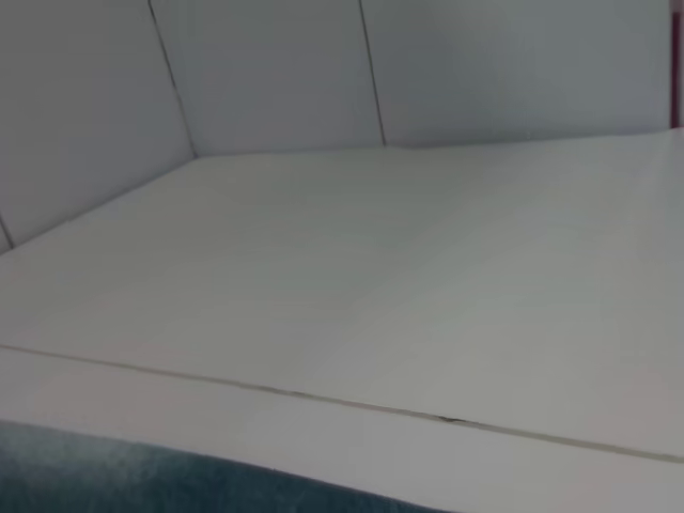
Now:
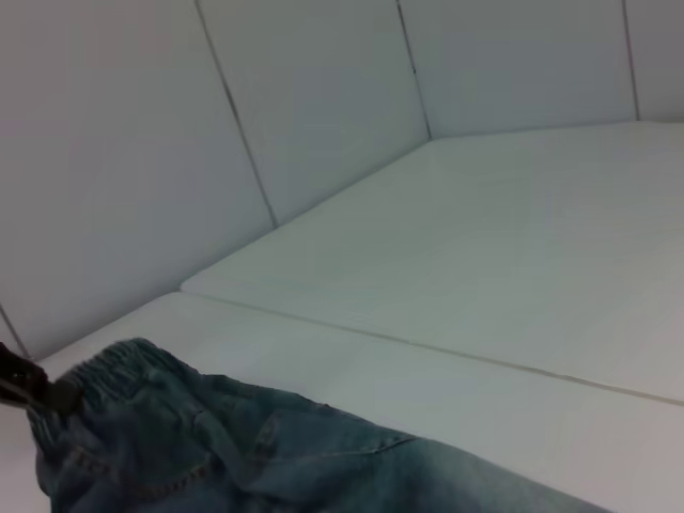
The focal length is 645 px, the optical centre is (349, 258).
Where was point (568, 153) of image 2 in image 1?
[322, 175]
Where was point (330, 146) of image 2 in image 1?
[79, 161]
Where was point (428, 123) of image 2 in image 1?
[192, 141]
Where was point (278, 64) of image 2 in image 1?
[12, 67]
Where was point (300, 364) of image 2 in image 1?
[13, 404]
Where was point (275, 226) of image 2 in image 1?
[11, 246]
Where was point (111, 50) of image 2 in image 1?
out of view
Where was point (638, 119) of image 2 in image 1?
[384, 145]
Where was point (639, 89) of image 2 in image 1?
[384, 118]
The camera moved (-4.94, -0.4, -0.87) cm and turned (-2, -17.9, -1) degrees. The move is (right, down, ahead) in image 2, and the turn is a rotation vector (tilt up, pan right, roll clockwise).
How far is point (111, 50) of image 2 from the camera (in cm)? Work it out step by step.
Same point in image 1: out of view, so can't triangulate
Depth by eye ~ 77.5 cm
